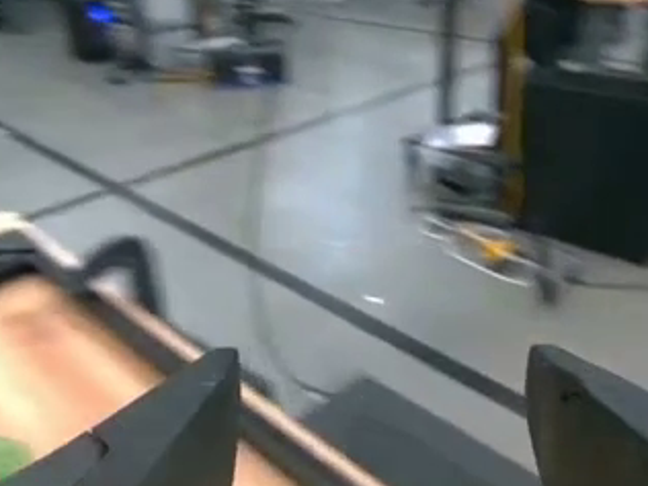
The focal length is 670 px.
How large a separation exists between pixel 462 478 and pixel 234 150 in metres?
3.003

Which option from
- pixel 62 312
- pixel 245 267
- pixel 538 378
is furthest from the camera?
pixel 245 267

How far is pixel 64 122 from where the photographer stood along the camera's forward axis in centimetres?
407.2

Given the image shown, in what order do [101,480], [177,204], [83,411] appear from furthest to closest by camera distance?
[177,204] > [83,411] > [101,480]

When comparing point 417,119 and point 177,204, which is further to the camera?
point 417,119

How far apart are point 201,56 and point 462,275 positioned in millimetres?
3247

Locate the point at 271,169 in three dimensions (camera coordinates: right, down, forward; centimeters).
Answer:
(-25.6, -35.8, 325.2)

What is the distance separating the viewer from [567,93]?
2198 mm

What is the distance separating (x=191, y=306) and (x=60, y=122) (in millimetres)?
2393

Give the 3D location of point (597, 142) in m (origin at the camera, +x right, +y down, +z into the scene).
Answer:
(0.907, -0.332, 2.200)

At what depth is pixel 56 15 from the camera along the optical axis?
6.517 m

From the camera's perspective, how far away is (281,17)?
568.8 cm

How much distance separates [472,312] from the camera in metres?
2.111

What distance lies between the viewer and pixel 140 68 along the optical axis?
5082mm

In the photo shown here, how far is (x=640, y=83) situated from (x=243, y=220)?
156.9cm

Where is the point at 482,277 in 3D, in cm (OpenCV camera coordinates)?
(54.6, 12.1, 228.2)

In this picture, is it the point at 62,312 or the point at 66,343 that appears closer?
the point at 66,343

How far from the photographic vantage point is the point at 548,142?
2309 millimetres

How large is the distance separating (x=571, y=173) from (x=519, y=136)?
220mm

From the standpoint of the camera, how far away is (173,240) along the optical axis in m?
2.650

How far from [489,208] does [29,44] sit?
16.665 ft

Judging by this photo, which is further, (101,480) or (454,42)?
(454,42)

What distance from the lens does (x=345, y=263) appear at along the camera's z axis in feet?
7.933
